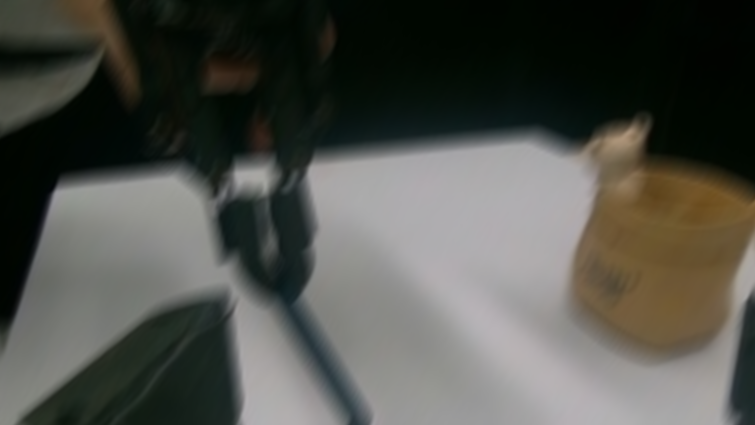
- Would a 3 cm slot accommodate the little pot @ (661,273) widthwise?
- No
